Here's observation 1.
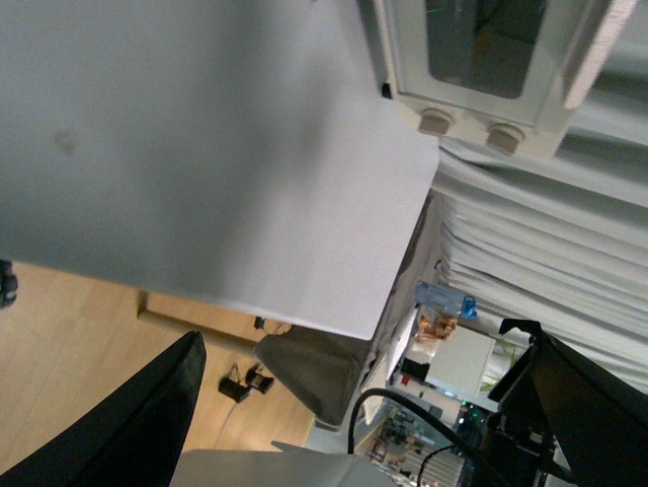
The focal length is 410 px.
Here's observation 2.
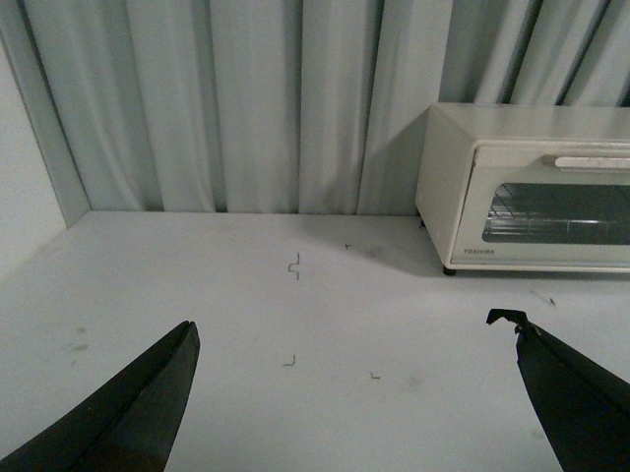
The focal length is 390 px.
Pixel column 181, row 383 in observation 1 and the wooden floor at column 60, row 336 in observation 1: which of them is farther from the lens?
The wooden floor at column 60, row 336 in observation 1 is farther.
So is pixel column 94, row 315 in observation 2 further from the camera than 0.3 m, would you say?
yes
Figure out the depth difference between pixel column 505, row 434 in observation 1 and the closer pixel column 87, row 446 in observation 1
0.270 m, approximately.
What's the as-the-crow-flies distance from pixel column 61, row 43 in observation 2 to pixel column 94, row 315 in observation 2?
About 0.393 m, straight-line.
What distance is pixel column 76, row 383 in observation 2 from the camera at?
About 0.397 m from the camera.
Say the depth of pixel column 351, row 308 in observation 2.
The camera is 0.505 m from pixel column 351, row 308 in observation 2.
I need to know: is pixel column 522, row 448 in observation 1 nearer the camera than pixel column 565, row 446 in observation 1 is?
no
